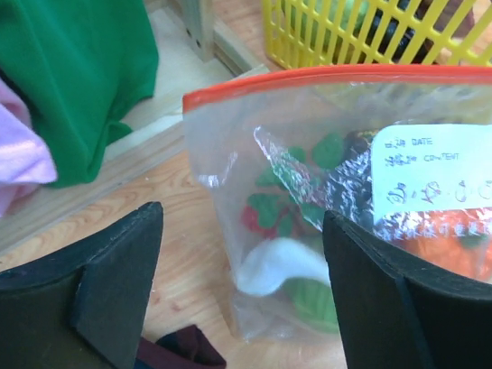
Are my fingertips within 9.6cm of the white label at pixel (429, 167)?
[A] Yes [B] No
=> B
